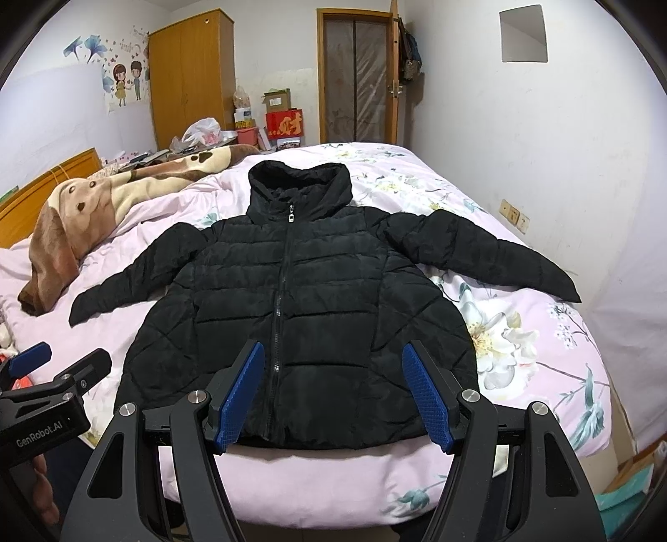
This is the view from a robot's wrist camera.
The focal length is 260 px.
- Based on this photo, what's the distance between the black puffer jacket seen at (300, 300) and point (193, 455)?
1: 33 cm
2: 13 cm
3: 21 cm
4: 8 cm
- 1
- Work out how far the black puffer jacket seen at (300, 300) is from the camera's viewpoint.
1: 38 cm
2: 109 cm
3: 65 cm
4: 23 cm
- 1
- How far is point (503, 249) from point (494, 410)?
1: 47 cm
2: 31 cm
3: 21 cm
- 1
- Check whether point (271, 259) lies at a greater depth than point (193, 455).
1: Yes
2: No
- 1
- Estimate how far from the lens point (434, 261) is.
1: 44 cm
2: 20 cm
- 1
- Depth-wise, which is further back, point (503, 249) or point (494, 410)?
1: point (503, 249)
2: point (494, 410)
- 1
